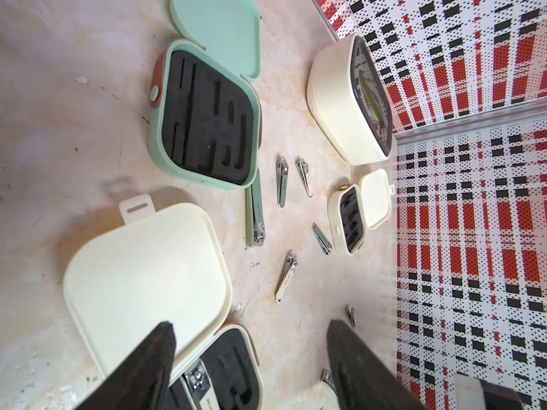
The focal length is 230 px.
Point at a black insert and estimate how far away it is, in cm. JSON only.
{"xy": [209, 110], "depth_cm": 21.5}
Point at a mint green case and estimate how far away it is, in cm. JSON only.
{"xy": [220, 24], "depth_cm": 23.1}
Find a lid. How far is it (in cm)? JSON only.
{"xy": [147, 275], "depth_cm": 17.6}
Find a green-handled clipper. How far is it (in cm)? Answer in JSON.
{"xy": [254, 224], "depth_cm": 24.7}
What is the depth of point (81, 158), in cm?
15.1
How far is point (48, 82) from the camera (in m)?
0.141
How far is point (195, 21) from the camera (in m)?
0.206
